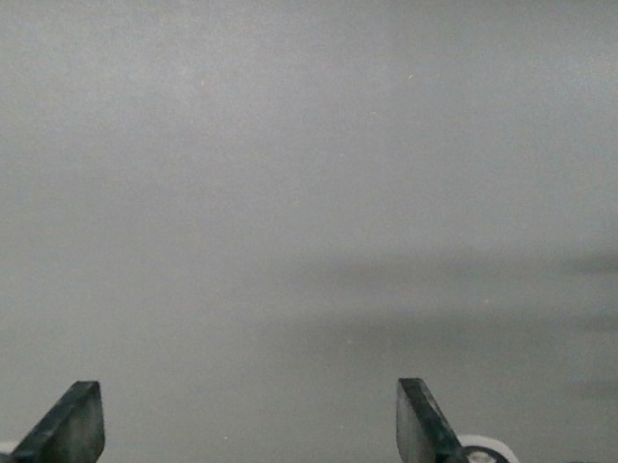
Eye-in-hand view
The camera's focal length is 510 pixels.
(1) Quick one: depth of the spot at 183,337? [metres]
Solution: Roughly 0.565 m.
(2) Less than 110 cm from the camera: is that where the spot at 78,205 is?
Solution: Yes.
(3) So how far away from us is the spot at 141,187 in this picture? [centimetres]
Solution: About 53.3 cm from the camera.
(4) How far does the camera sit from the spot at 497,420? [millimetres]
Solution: The depth is 594 mm.
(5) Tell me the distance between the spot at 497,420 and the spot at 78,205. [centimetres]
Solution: I get 53.0 cm.
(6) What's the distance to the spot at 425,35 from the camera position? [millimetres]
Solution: 515 mm from the camera.
